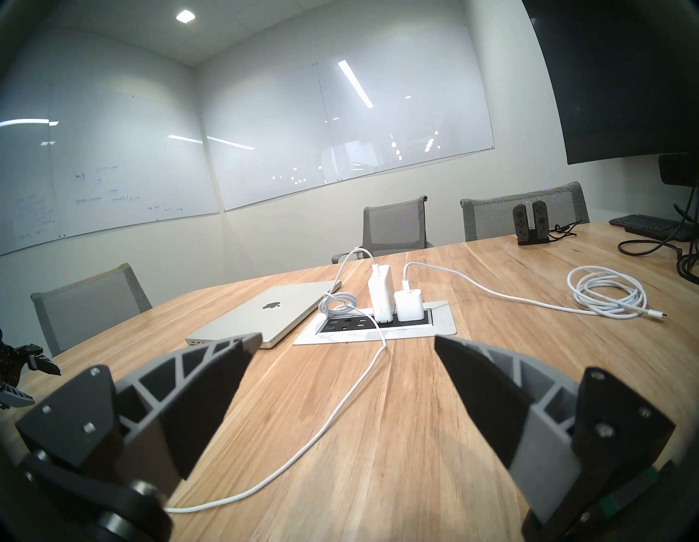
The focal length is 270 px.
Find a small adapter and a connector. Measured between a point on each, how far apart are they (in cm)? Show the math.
Small adapter: pixel (379, 283), depth: about 40.1 cm
Connector: pixel (408, 300), depth: about 40.5 cm
Offset in the image plane: about 5.2 cm
Depth offset = 40.5 - 40.1 = 0.4 cm
Straight-line distance = sqrt(offset in the image plane^2 + depth offset^2) = sqrt(5.2^2 + 0.4^2) = 5.2 cm
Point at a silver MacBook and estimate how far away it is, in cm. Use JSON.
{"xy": [273, 313], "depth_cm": 53.7}
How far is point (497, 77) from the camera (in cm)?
175.7
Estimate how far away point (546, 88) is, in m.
1.174
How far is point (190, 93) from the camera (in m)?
2.730
